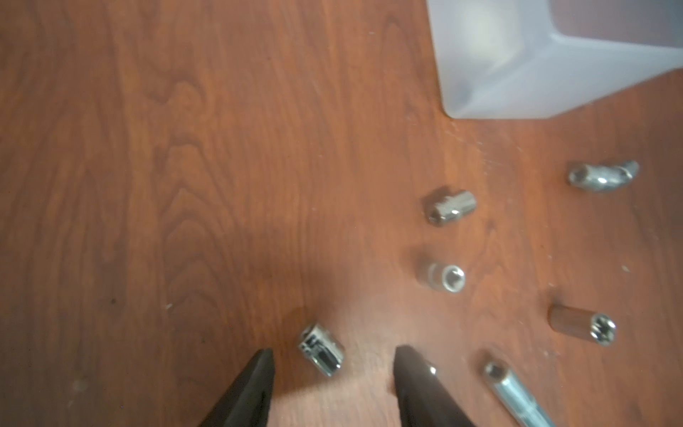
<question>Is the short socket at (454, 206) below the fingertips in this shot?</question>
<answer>No</answer>
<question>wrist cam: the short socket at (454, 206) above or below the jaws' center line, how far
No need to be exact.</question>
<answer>Up by 3cm</answer>
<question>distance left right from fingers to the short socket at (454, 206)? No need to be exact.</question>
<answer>Right by 7cm</answer>
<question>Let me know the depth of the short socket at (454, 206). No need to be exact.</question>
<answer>15cm</answer>
